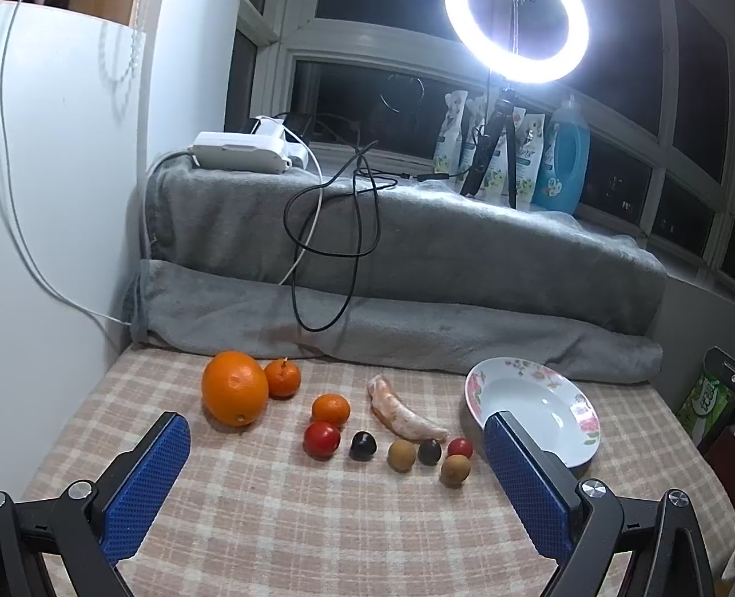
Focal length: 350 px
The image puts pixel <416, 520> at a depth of 24.5 cm.
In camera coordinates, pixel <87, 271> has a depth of 28.5 cm.
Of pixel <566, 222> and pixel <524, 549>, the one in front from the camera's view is pixel <524, 549>.
